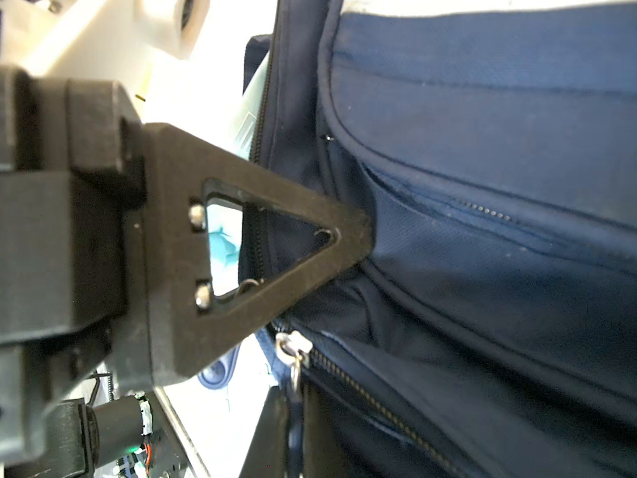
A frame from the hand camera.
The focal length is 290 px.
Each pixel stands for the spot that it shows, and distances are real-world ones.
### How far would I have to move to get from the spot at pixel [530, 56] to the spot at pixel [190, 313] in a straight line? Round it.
I get 10 cm.

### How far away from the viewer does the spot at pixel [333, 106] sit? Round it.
Roughly 12 cm from the viewpoint.

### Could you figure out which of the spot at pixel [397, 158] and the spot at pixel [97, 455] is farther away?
The spot at pixel [97, 455] sits farther back.

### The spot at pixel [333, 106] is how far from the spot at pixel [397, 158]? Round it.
Somewhere around 4 cm.

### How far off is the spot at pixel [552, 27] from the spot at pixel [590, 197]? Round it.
Roughly 4 cm.

